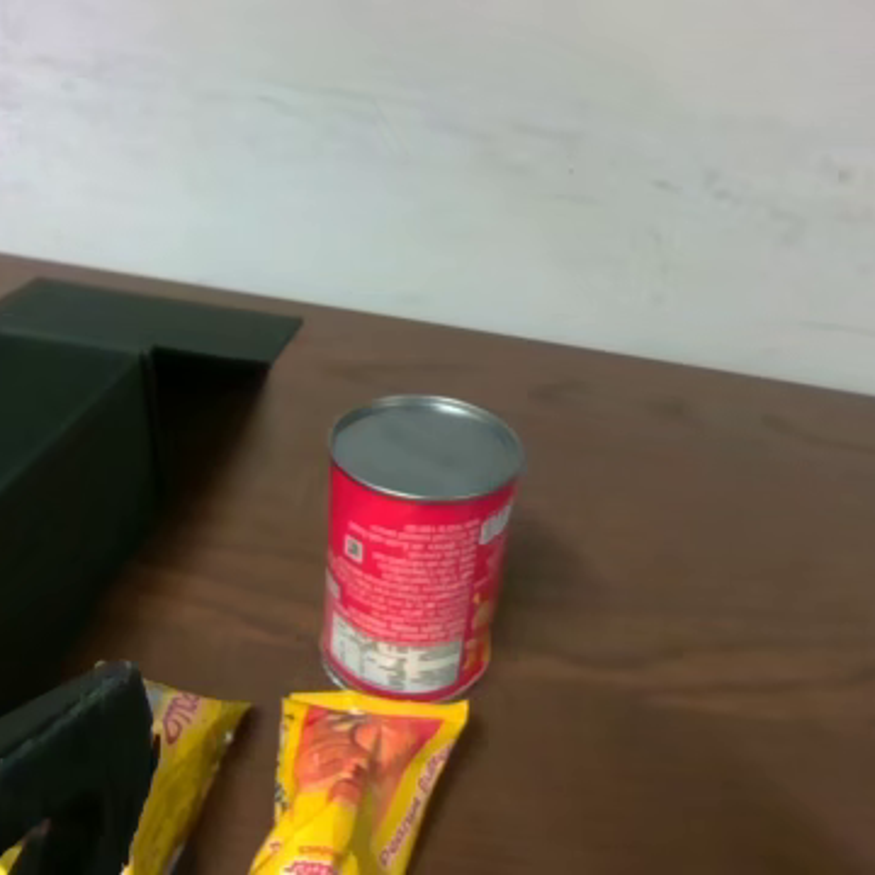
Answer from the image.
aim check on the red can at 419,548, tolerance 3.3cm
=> no
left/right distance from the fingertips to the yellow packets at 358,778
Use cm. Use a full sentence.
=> Centering the tool tip on the yellow packets at 358,778 calls for a sideways translation of 4.9cm left.
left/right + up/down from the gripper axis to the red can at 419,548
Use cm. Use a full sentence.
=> The sideways and vertical offset from the gripper's axis to the red can at 419,548 is 3.5cm left and 7.3cm down.
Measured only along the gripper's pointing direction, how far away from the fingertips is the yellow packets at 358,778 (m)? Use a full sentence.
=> In the gripper's forward direction, the gap from the tips to the yellow packets at 358,778 measures 0.099m.
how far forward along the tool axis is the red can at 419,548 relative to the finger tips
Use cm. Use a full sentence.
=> Along the tool axis, the red can at 419,548 sits beyond the tool tip by 15.1cm.
